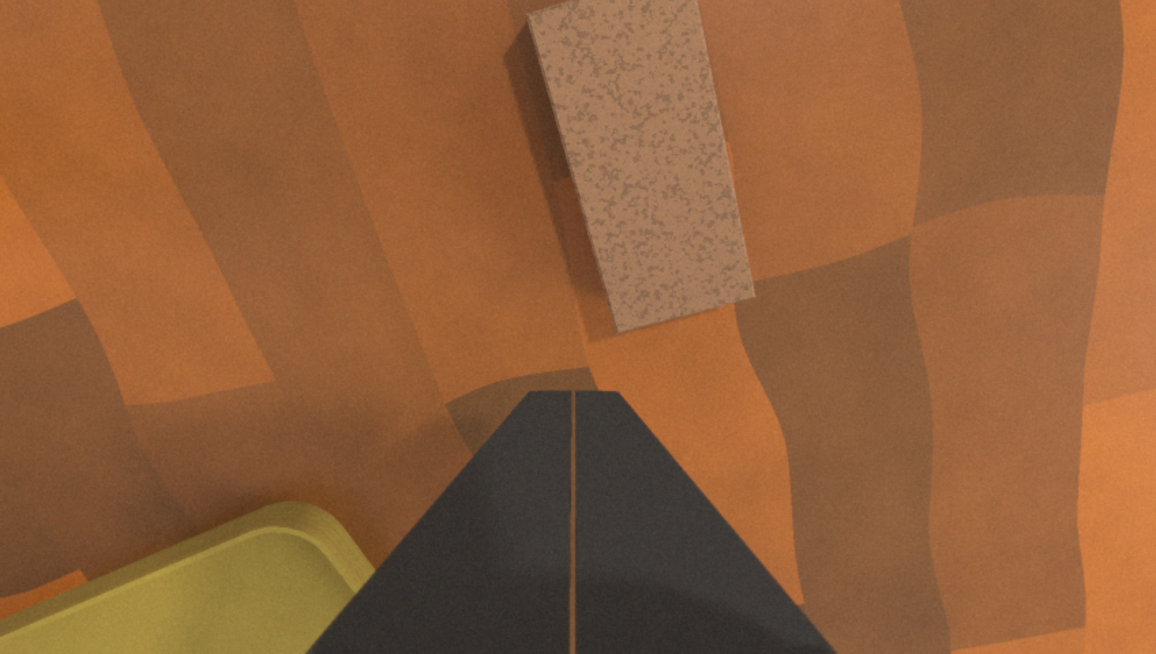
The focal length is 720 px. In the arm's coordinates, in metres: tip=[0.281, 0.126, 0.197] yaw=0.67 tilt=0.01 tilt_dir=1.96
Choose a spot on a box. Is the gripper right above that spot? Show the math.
Box: pixel (645, 154)
Going straight down, the gripper lands at: (573, 228)
Gap right in the image ≈ 0.020 m
Gap up in the image ≈ 0.030 m
Image right, in the arm's axes = (cos(yaw), sin(yaw)) = (cos(0.67), sin(0.67)) = (0.784, 0.621)
Image up, in the arm's axes = (-sin(yaw), cos(yaw)) = (-0.621, 0.784)
Move = gap right × image right + gap up × image up = 0.020 × (0.784, 0.621) + 0.030 × (-0.621, 0.784) = (-0.003, 0.036) m
Target = tip + move = (0.281, 0.126) + (-0.003, 0.036) = (0.278, 0.162) m
Length of the move = √((-0.003)² + 0.036²) = 0.036 m
Lined up (within 0.02 m)? 0.036 ≥ 0.02, so no
